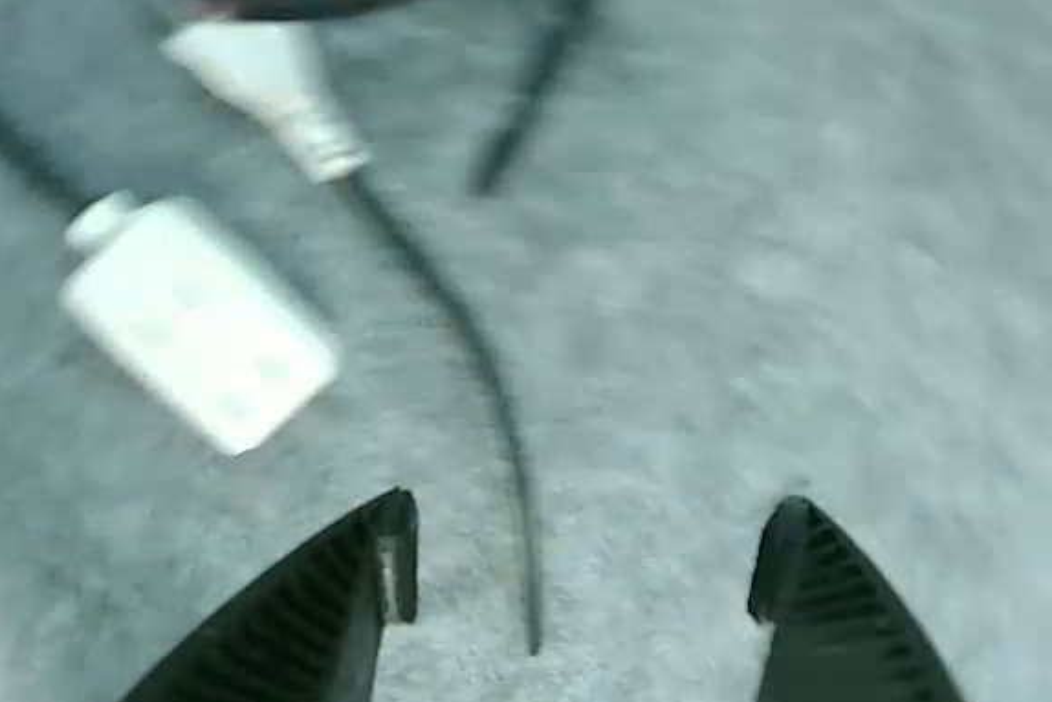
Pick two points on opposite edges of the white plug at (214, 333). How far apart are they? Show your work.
Real span ≈ 5.7 cm
Opposite edges: (81, 216), (298, 408)
Apparent span = √((298 - 81)² + (408 - 216)²) = 290 px
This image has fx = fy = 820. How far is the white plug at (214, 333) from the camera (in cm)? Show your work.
Depth = focal length · real span / apparent span = 820 · 5.7 / 290 = 16.1 cm
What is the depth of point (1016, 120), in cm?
18.8
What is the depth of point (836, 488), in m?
0.21
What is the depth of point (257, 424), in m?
0.17
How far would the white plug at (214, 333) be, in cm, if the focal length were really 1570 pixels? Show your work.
Depth = focal length · real span / apparent span = 1570 · 5.7 / 290 = 30.9 cm
